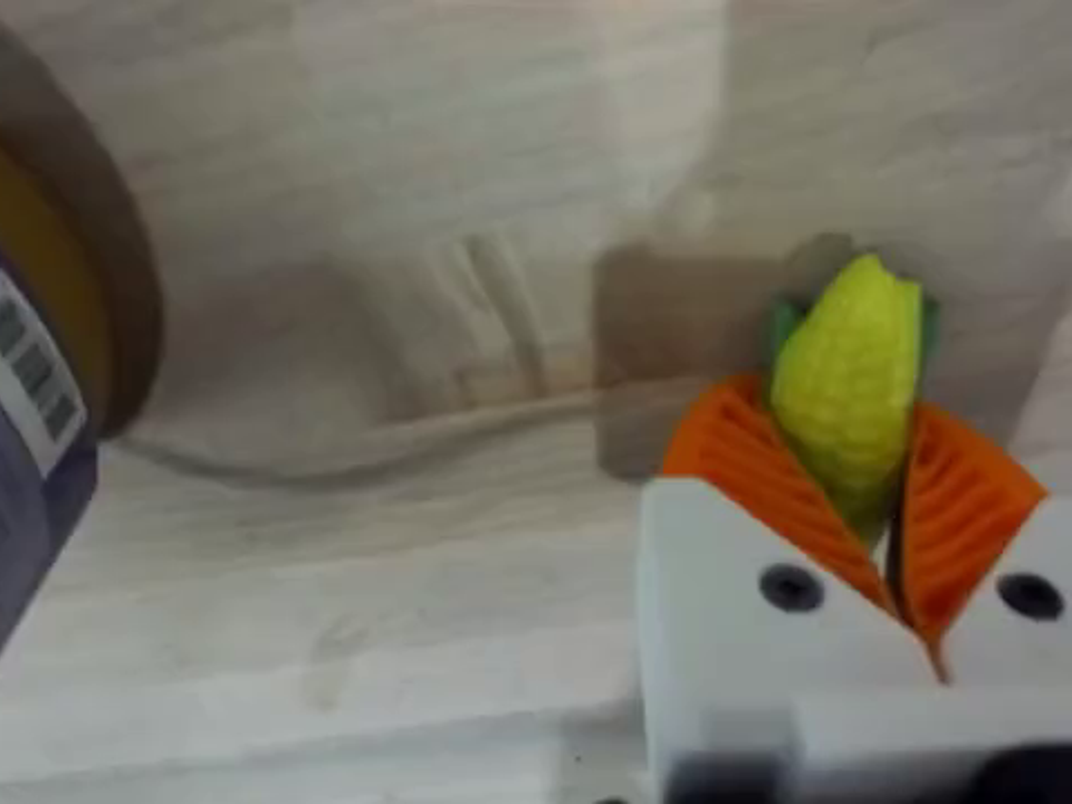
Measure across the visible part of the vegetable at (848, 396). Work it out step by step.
Physical size ≈ 3.2 cm
Edges: (769, 379), (911, 410)
Size in the image = √((911 − 769)² + (410 − 379)²) = 145 px
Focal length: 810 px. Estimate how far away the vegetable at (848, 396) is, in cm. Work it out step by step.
Distance = focal length × physical size / size in the image = 810 × 3.2 / 145 = 17.9 cm
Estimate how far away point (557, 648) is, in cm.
24.7
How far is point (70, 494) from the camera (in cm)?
15.7
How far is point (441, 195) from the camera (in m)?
0.170
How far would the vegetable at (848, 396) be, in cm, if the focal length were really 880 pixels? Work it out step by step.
Distance = focal length × physical size / size in the image = 880 × 3.2 / 145 = 19.4 cm
